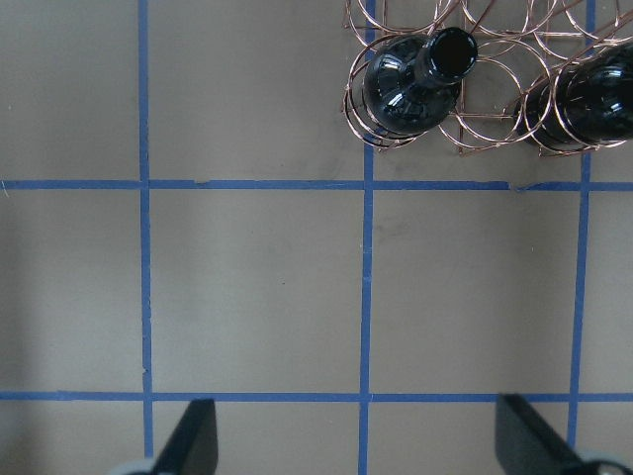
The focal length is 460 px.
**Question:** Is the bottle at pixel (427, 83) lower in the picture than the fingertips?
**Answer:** No.

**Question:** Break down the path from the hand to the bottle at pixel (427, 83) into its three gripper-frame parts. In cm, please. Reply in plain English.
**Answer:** Seen from the gripper's frame, the fingertips reach the bottle at pixel (427, 83) by moving 5.1 cm to the right, 13.8 cm up and 12.0 cm forward.

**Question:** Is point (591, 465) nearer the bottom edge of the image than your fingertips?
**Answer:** Yes.

